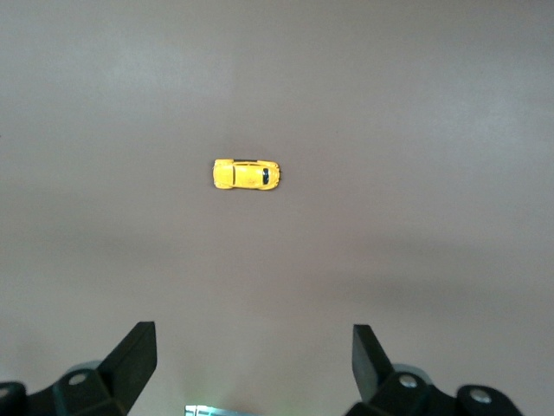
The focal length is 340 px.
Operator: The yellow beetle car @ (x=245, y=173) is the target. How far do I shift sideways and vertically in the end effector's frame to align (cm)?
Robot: The gripper should go 3.9 cm left and 7.3 cm up.
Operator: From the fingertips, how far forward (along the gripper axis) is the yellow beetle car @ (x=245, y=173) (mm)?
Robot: Still 373 mm.
